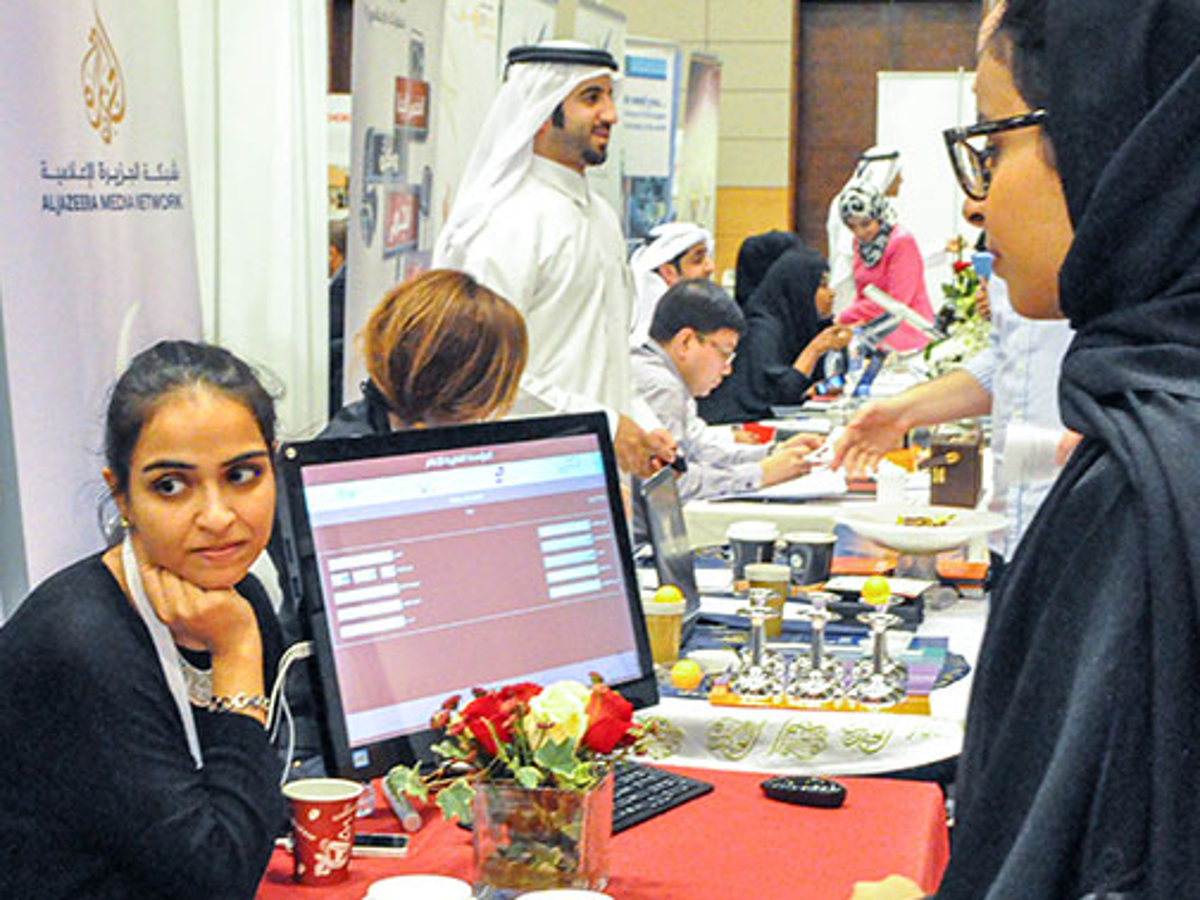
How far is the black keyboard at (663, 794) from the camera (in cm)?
236.3
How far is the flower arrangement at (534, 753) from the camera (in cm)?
184.2
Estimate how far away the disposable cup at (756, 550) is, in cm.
369.5
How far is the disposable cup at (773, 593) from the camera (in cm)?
331.4
